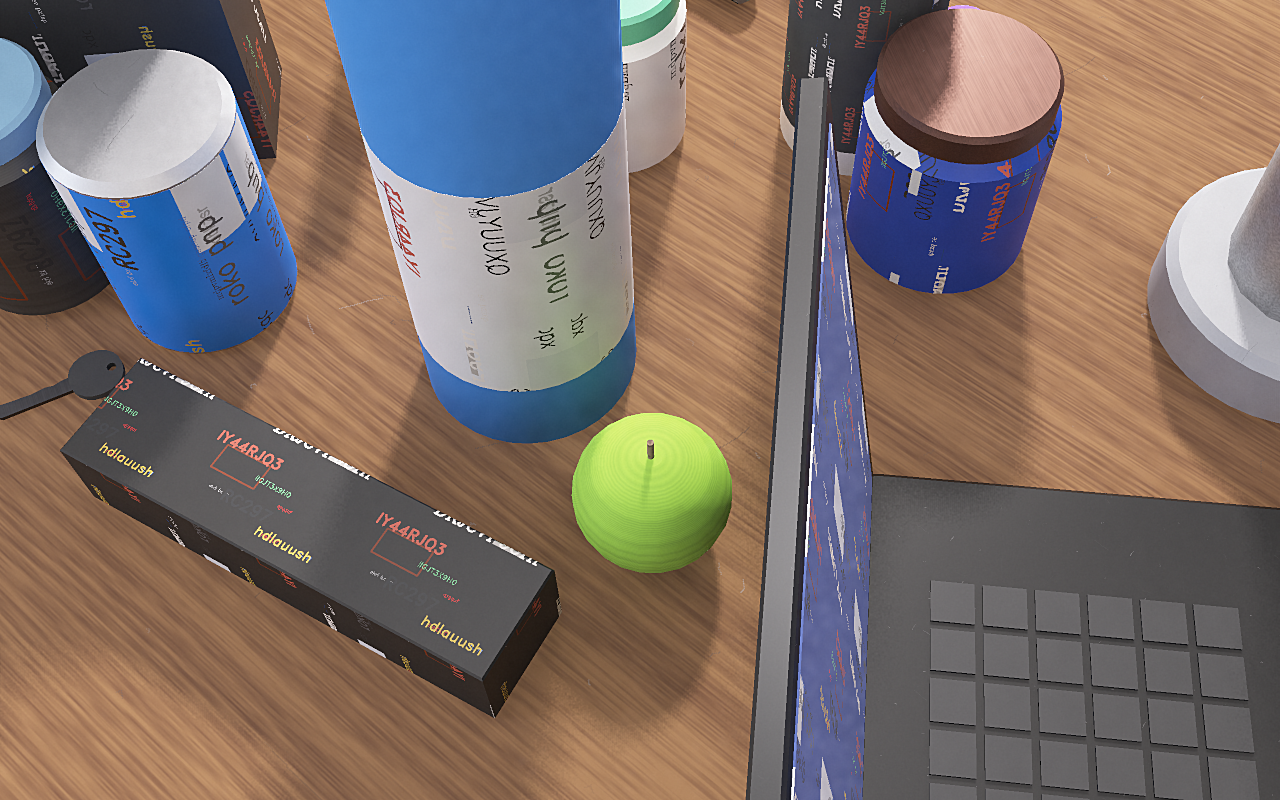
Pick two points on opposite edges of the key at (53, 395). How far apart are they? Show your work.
Physical size ≈ 4.9 cm
Edges: (10, 417), (121, 362)
Apparent size = sqrt((121 - 10)^2 + (417 - 362)^2) = 124 px
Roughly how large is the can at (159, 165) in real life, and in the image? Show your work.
Physical size ≈ 12.5 cm
Edges: (99, 60), (256, 335)
Apparent size = sqrt((256 - 99)^2 + (335 - 60)^2) = 317 px
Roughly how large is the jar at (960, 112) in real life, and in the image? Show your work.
Physical size ≈ 11.5 cm
Edges: (904, 286), (994, 12)
Apparent size = sqrt((994 - 904)^2 + (286 - 12)^2) = 288 px
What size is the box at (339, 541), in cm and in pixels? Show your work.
Physical size ≈ 19.3 cm
Edges: (97, 407), (536, 651)
Apparent size = sqrt((536 - 97)^2 + (651 - 407)^2) = 502 px
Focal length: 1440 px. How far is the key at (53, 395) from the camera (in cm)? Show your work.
Depth = focal length * physical size / apparent size = 1440 * 4.9 / 124 = 56.9 cm
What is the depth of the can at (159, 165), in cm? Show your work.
Depth = focal length * physical size / apparent size = 1440 * 12.5 / 317 = 56.8 cm
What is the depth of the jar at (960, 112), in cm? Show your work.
Depth = focal length * physical size / apparent size = 1440 * 11.5 / 288 = 57.5 cm
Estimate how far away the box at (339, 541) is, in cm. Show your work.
Depth = focal length * physical size / apparent size = 1440 * 19.3 / 502 = 55.4 cm
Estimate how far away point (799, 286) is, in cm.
34.6
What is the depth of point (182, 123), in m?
0.531
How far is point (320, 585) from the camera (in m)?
0.510
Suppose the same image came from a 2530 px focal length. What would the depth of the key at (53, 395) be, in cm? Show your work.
Depth = focal length * physical size / apparent size = 2530 * 4.9 / 124 = 100.0 cm
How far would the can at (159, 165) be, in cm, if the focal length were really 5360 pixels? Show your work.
Depth = focal length * physical size / apparent size = 5360 * 12.5 / 317 = 211.4 cm
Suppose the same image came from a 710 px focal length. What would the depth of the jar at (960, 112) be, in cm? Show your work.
Depth = focal length * physical size / apparent size = 710 * 11.5 / 288 = 28.4 cm
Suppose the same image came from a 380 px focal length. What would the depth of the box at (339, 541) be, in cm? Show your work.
Depth = focal length * physical size / apparent size = 380 * 19.3 / 502 = 14.6 cm
